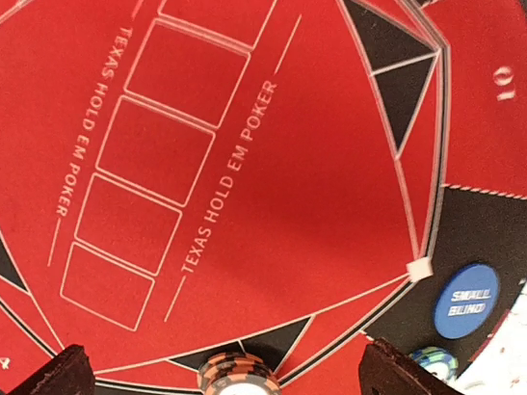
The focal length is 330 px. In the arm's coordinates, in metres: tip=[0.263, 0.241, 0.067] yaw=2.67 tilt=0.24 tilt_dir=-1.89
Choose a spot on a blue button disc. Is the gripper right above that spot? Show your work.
Blue button disc: at (467, 300)
Going straight down, the gripper lands at: (229, 283)
Offset right in the picture ≈ 0.137 m
Offset up in the picture ≈ -0.021 m
Picture right, in the arm's axes = (cos(yaw), sin(yaw)) = (cos(2.67), sin(2.67)) = (-0.891, 0.454)
Picture up, in the arm's axes = (-sin(yaw), cos(yaw)) = (-0.454, -0.891)
Move = offset right * picture right + offset up * picture up = 0.137 * (-0.891, 0.454) + (-0.021) * (-0.454, -0.891) = (-0.113, 0.081) m
Target = tip + move = (0.263, 0.241) + (-0.113, 0.081) = (0.150, 0.322) m
Distance to move = sqrt((-0.113)^2 + 0.081^2) = 0.139 m
Lined up (within 0.02 m)? 0.139 >= 0.02, so no
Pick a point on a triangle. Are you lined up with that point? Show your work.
Triangle: at (390, 44)
Going straight down, the gripper lands at: (229, 283)
Offset right in the picture ≈ 0.076 m
Offset up in the picture ≈ 0.111 m
Picture right, in the arm's axes = (cos(yaw), sin(yaw)) = (cos(2.67), sin(2.67)) = (-0.891, 0.454)
Picture up, in the arm's axes = (-sin(yaw), cos(yaw)) = (-0.454, -0.891)
Move = offset right * picture right + offset up * picture up = 0.076 * (-0.891, 0.454) + 0.111 * (-0.454, -0.891) = (-0.118, -0.064) m
Target = tip + move = (0.263, 0.241) + (-0.118, -0.064) = (0.145, 0.177) m
Distance to move = sqrt((-0.118)^2 + (-0.064)^2) = 0.134 m
Lined up (within 0.02 m)? 0.134 >= 0.02, so no
